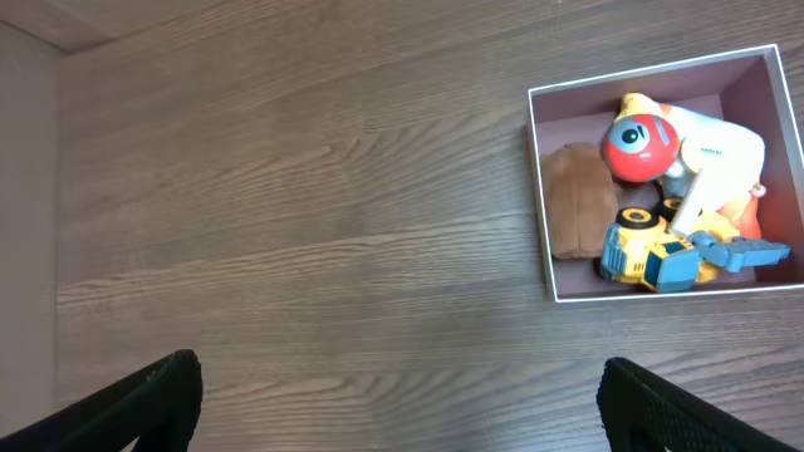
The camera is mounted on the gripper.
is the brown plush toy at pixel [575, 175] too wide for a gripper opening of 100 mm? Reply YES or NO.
NO
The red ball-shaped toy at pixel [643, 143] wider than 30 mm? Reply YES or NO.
YES
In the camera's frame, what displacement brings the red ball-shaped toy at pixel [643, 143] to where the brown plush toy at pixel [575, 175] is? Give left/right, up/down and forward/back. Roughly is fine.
47 mm left, 23 mm down and 22 mm forward
